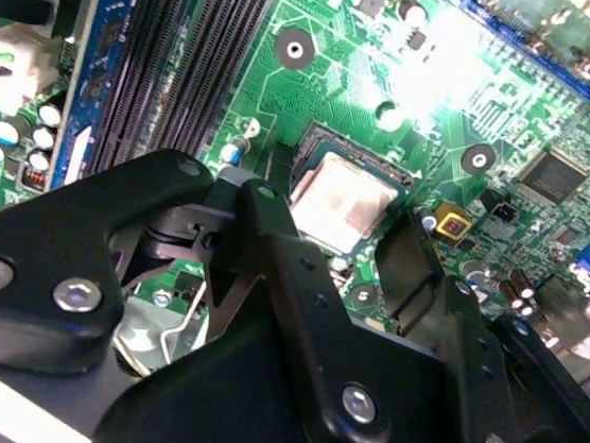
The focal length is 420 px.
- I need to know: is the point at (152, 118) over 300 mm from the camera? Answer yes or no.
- No
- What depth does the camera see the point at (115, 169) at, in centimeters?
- 9.5 cm
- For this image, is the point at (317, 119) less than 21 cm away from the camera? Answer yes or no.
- Yes
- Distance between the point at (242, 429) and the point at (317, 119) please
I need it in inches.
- 4.2 in
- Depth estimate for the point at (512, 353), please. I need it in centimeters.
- 11.0 cm
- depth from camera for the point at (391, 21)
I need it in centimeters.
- 12.4 cm
